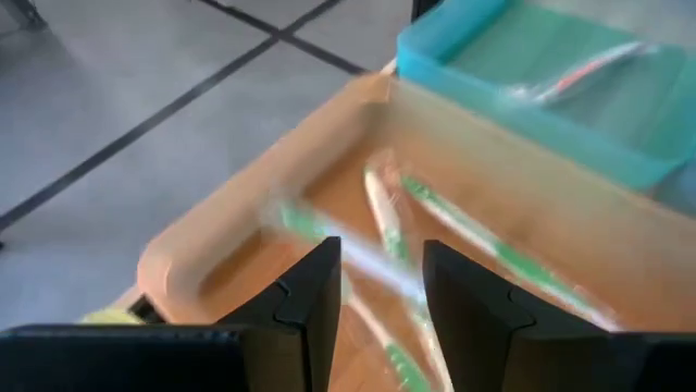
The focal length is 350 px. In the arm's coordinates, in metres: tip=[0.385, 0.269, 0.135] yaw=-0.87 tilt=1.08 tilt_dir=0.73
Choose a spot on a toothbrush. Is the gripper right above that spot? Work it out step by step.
Toothbrush: pixel (402, 366)
Spot straight below the gripper: (380, 364)
Gap right in the picture ≈ 0.012 m
Gap up in the picture ≈ -0.002 m
Picture right, in the arm's axes = (cos(yaw), sin(yaw)) = (cos(-0.87), sin(-0.87)) = (0.645, -0.764)
Picture up, in the arm's axes = (-sin(yaw), cos(yaw)) = (0.764, 0.645)
Move = gap right · picture right + gap up · picture up = 0.012 · (0.645, -0.764) + (-0.002) · (0.764, 0.645) = (0.006, -0.010) m
Goal = tip + move = (0.385, 0.269) + (0.006, -0.010) = (0.391, 0.259) m
Length of the move = √(0.006² + (-0.010)²) = 0.012 m
Lined up (within 0.02 m)? 0.012 < 0.02, so yes
